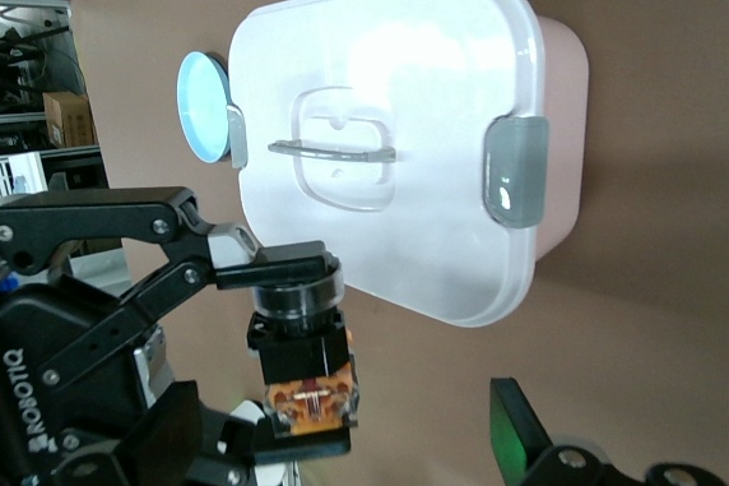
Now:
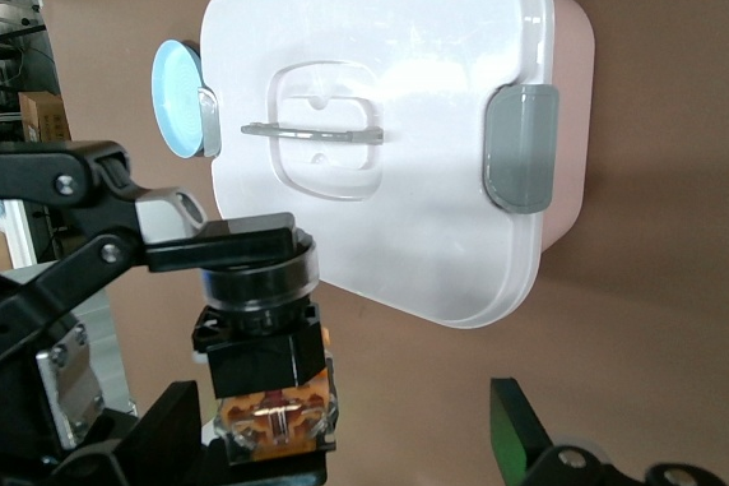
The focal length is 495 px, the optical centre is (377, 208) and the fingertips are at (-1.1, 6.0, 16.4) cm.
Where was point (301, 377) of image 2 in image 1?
[331, 369]
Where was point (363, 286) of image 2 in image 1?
[378, 288]
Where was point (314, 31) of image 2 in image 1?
[333, 59]
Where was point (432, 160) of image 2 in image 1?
[439, 178]
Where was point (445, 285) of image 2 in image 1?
[451, 288]
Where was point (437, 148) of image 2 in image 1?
[443, 168]
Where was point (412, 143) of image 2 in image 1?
[421, 163]
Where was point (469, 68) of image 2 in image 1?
[471, 100]
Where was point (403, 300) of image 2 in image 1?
[413, 301]
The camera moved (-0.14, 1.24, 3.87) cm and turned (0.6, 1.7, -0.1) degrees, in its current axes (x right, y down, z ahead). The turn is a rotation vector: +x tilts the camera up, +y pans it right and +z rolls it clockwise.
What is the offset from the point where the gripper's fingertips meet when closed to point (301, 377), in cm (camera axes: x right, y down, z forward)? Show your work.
Match in image 1: (331, 369)
Lens distortion: small, but the parallax is too slight for a reliable depth
Estimated depth ~ 13.6 cm
Right of the camera = (x - centre x) * depth / focal length = (301 - 377) * 13.6 / 495 = -2.1 cm
Down from the camera = (y - centre y) * depth / focal length = (377 - 208) * 13.6 / 495 = 4.6 cm
Offset = (right, down, depth) - fingertips = (-2.1, 4.6, 13.6) - (-1.1, 6.0, 16.4) = (-1.0, -1.4, -2.8) cm
If I closed now, would that point be between the fingertips? maybe
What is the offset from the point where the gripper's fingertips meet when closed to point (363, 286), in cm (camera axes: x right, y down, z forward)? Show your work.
Match in image 1: (378, 288)
Lens distortion: small
Corrected for the turn = (378, 288) rotated by (-0.6, -1.7, 0.1) degrees = (363, 293)
Disparity in y = 293 - 286 = 7 px, too small to triangulate
Estimated depth ~ 36.6 cm
Right of the camera = (x - centre x) * depth / focal length = (363 - 377) * 36.6 / 495 = -1.0 cm
Down from the camera = (y - centre y) * depth / focal length = (286 - 208) * 36.6 / 495 = 5.8 cm
Offset = (right, down, depth) - fingertips = (-1.0, 5.8, 36.6) - (-1.1, 6.0, 16.4) = (0.1, -0.2, 20.2) cm
If I closed now, would that point be between the fingertips? no
